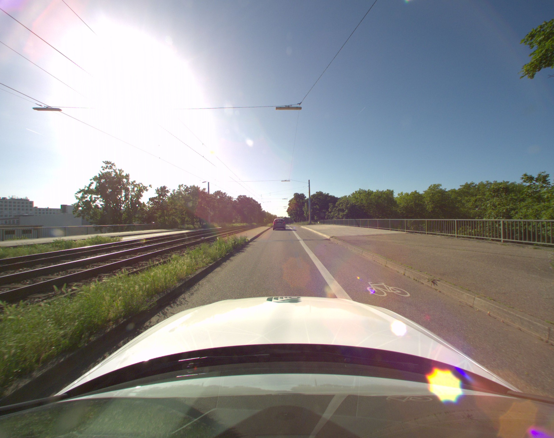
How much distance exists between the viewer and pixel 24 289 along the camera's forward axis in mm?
3692

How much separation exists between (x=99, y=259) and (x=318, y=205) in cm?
5842

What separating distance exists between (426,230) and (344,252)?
27.2 ft

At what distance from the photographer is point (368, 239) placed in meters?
11.9

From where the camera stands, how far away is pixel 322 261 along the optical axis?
23.3 feet

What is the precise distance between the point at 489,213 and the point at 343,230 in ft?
37.8

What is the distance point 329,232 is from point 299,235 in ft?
8.61

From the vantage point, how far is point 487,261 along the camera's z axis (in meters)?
5.74

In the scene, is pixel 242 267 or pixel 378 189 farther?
pixel 378 189

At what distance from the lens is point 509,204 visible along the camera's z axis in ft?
30.9

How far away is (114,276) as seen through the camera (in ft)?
13.9

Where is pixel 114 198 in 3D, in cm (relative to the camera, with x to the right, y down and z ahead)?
(-4413, -514, 5495)

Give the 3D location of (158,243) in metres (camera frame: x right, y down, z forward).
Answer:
(-6.64, 1.39, 11.28)

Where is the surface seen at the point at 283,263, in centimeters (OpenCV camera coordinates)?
(9, 151, 702)

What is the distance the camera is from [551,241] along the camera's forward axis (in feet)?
26.5

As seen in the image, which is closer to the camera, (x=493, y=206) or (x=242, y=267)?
(x=242, y=267)

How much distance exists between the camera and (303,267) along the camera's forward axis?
639cm

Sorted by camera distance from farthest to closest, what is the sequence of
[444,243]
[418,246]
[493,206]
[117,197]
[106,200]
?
[117,197]
[106,200]
[493,206]
[444,243]
[418,246]

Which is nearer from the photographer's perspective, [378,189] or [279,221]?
[279,221]

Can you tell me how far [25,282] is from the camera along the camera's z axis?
4.66 metres

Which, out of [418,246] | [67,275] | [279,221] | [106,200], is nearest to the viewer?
[67,275]

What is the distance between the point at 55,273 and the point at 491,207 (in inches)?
652

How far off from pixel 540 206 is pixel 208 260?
12.9m
